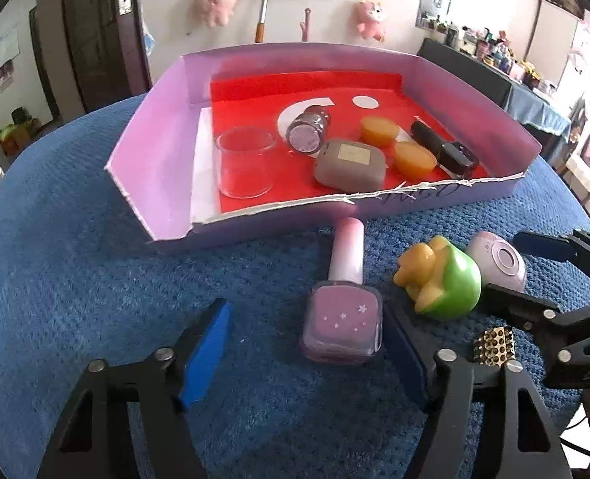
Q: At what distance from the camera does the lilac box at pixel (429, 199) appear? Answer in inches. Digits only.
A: 5.7
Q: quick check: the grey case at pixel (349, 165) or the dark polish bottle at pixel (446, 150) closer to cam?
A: grey case
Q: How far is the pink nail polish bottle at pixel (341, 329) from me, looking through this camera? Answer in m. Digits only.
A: 0.100
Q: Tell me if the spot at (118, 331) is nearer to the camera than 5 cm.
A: Nope
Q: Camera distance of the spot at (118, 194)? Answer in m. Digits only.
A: 0.169
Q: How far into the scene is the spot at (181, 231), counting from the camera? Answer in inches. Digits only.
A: 5.9
